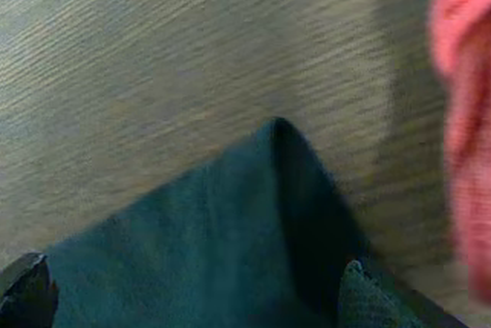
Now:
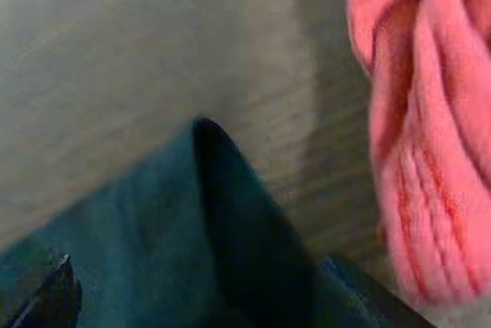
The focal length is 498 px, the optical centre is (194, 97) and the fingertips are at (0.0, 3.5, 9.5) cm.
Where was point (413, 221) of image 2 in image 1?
[483, 231]
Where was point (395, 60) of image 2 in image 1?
[475, 77]
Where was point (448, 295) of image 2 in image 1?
out of view
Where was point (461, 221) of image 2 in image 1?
out of view
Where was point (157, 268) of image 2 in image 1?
[232, 255]
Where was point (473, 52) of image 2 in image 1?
out of view
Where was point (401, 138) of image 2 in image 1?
[476, 152]
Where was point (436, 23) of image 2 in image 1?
out of view
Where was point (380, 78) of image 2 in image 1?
[459, 94]
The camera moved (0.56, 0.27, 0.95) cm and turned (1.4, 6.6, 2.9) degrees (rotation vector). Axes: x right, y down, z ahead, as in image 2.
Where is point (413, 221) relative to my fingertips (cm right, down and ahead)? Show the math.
Same point in image 1: (483, 231)
Lens distortion: small
Without the rotation = (483, 231) rotated by (-1.4, -6.6, -2.9) degrees = (419, 223)
Parallax in x = 419 - 413 = 6 px, too small to triangulate
Depth by eye ≈ 8.0 cm
Right of the camera = (x - centre x) * depth / focal length = (413 - 194) * 8.0 / 498 = 3.5 cm
Down from the camera = (y - centre y) * depth / focal length = (221 - 97) * 8.0 / 498 = 2.0 cm
Offset = (right, down, depth) - fingertips = (3.5, 2.0, 8.0) - (0.0, 3.5, 9.5) = (3.5, -1.5, -1.5) cm
If I closed now, would that point be between the fingertips? no
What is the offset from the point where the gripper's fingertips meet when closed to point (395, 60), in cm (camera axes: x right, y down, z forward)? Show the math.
Same point in image 1: (475, 77)
Lens distortion: small
Without the rotation = (475, 77) rotated by (-1.4, -6.6, -2.9) degrees = (403, 78)
Parallax in y = 78 - 60 = 18 px
Pixels from centre = 78 - 97 = -19 px
Depth = (focal length * move down - pixels from centre * move ahead) / parallax = (498 * 0.27 - (-19) * 0.95) / 18 = (134.46 - (-18.05)) / 18 = 152.51 / 18 = 8.5 cm
Right of the camera = (x - centre x) * depth / focal length = (395 - 194) * 8.5 / 498 = 3.4 cm
Down from the camera = (y - centre y) * depth / focal length = (60 - 97) * 8.5 / 498 = -0.6 cm
Offset = (right, down, depth) - fingertips = (3.4, -0.6, 8.5) - (0.0, 3.5, 9.5) = (3.4, -4.1, -1.0) cm
If I closed now, would that point be between the fingertips? no
